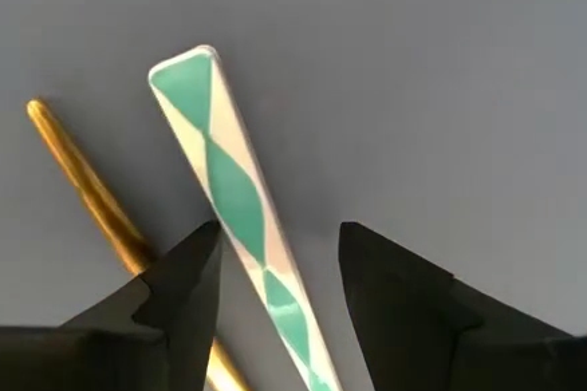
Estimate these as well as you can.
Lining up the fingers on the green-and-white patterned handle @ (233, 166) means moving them 1.1 cm to the left and 1.9 cm up.
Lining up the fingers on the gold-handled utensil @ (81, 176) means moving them 4.7 cm to the left and 1.8 cm up.
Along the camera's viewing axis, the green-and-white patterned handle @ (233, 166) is 10.5 cm out.
